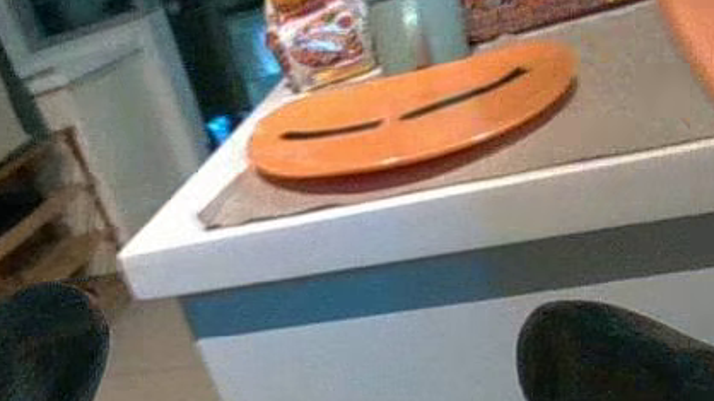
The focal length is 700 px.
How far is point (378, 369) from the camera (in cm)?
42.7
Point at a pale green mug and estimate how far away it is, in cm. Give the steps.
Location: (419, 19)
Edge pixels: (369, 30), (463, 9)
Span in pixels = √((463 − 369)² + (30 − 9)²) = 96 px
Actual span ≈ 7.7 cm
Depth = focal length × actual span / span in pixels = 700 × 7.7 / 96 = 56.1 cm
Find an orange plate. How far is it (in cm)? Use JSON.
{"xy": [410, 113], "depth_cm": 46.7}
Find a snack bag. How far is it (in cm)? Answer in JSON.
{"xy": [318, 12], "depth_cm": 66.8}
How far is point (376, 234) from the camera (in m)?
0.36
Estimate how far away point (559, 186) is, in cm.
32.7
